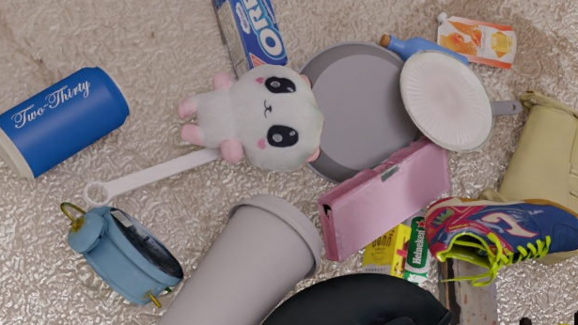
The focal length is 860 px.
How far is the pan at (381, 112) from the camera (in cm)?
120.5
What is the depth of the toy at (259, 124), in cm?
107.9
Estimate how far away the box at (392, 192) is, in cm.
112.8
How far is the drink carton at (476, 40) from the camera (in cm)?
129.7
